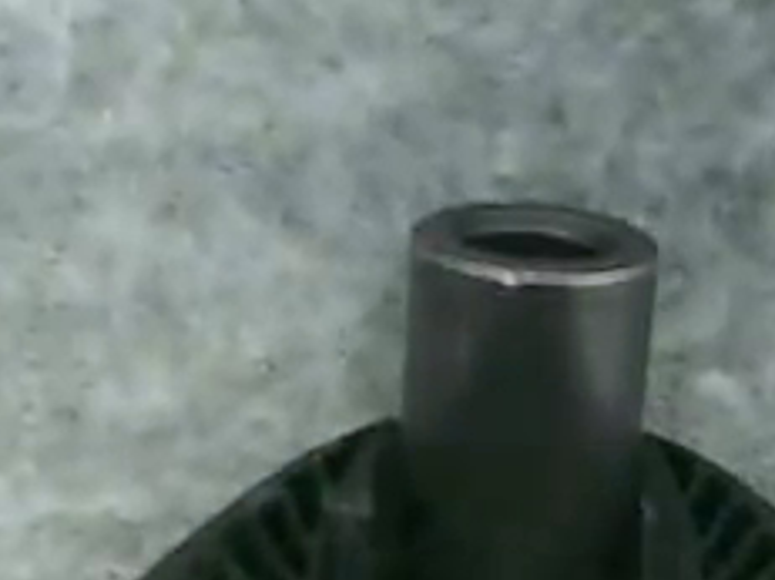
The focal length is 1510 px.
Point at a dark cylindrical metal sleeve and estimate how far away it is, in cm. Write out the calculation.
Pixel: (528, 300)
Endpoints: (400, 451), (634, 464)
Span in the image = √((634 − 400)² + (464 − 451)²) = 234 px
True span ≈ 1.8 cm
Distance from the camera = focal length × true span ÷ span in the image = 1510 × 1.8 ÷ 234 = 11.6 cm
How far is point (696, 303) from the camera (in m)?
0.133
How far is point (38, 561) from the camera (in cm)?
13.3
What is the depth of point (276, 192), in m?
0.130
